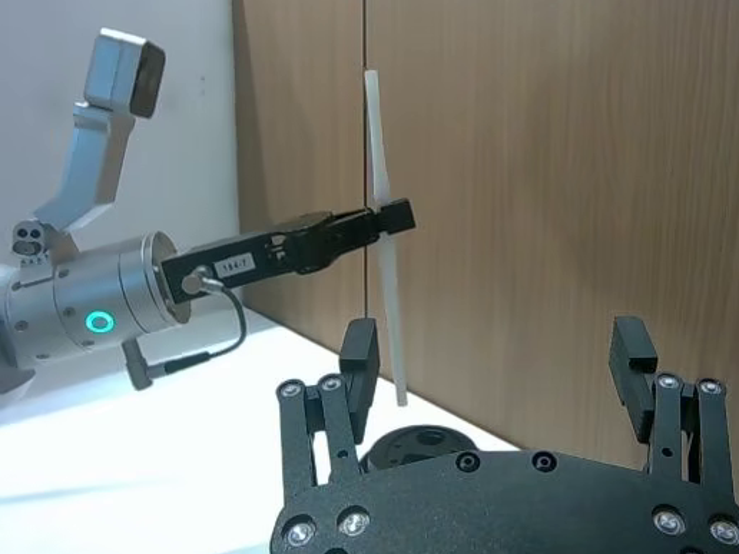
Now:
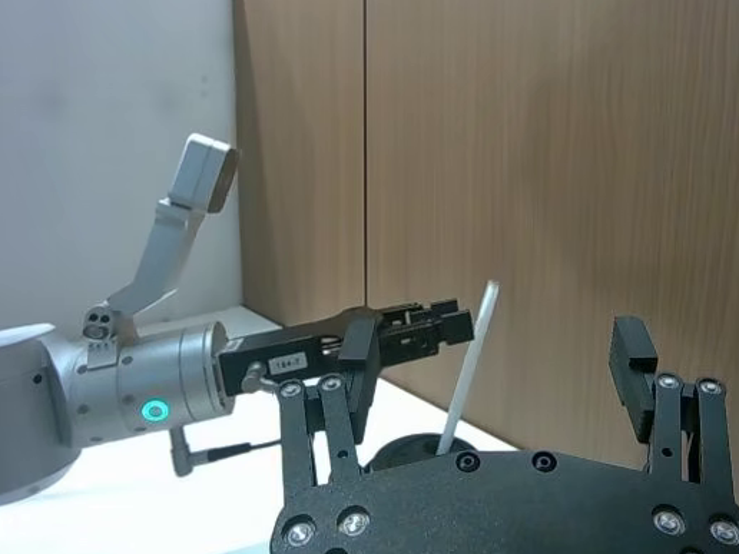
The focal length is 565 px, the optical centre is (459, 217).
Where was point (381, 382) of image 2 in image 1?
[381, 381]
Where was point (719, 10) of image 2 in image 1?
[719, 9]
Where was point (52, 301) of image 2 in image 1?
hidden
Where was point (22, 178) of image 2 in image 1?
[20, 177]
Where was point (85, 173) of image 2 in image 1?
hidden
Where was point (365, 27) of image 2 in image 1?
[365, 27]
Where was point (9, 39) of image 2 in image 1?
[7, 38]
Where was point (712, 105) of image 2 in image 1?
[712, 103]
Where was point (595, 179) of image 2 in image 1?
[595, 178]
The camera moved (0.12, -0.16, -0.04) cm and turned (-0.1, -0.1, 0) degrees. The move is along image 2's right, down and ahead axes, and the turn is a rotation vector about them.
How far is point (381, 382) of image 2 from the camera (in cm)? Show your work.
Same point in image 1: (381, 381)
Lens distortion: small
Corrected for the turn = (381, 381) rotated by (0.1, 0.1, 0) degrees = (382, 380)
Parallax in y = 380 - 382 = -2 px, too small to triangulate
Depth by eye ≈ 69.5 cm
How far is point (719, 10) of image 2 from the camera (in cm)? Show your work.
Same point in image 1: (719, 9)
Lens distortion: small
Corrected for the turn = (719, 9) rotated by (0.1, 0.1, 0) degrees = (720, 8)
Parallax in y = 8 - 10 = -2 px, too small to triangulate
Depth by eye ≈ 38.7 cm
